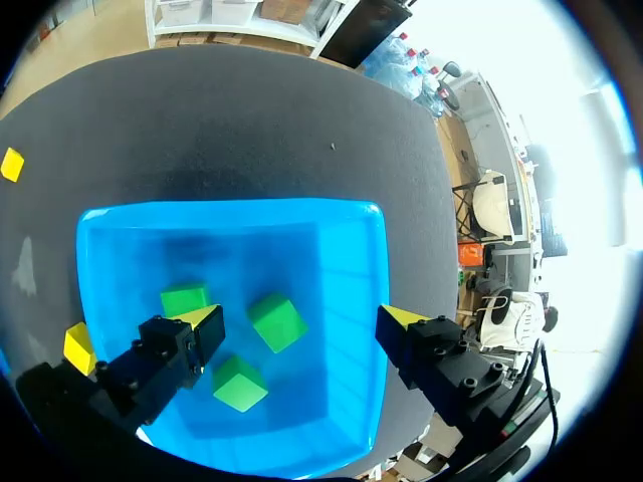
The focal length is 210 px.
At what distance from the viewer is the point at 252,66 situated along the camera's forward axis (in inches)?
6.67

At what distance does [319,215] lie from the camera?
0.104 metres

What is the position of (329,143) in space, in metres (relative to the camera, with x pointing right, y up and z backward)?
(0.021, 0.090, -0.195)

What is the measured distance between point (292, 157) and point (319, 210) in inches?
3.82

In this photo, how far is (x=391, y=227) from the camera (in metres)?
0.216

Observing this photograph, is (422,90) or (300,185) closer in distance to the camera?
(300,185)

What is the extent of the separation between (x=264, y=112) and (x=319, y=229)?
12.0cm

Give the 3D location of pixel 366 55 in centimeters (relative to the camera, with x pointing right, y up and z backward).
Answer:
(40.9, 125.5, -105.3)

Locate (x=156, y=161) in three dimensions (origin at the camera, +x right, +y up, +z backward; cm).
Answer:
(-12.4, 6.0, -13.4)

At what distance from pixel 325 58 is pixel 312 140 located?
1.462 m

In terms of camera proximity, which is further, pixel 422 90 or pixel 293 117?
pixel 422 90

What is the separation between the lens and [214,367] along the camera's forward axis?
0.135m

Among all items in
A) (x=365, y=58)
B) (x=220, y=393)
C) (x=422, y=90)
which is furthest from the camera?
(x=365, y=58)

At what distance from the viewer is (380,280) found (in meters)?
0.115

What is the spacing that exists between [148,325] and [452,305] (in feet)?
1.168

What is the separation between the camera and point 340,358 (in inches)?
5.92

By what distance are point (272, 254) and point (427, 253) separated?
0.195 metres

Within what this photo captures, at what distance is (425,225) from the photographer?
241mm

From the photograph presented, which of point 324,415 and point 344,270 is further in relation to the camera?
point 324,415

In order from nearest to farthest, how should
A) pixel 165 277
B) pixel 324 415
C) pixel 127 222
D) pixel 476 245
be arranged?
pixel 127 222 → pixel 165 277 → pixel 324 415 → pixel 476 245

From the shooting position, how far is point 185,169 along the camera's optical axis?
144 millimetres

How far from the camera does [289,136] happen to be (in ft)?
0.591

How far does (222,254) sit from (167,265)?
0.146ft
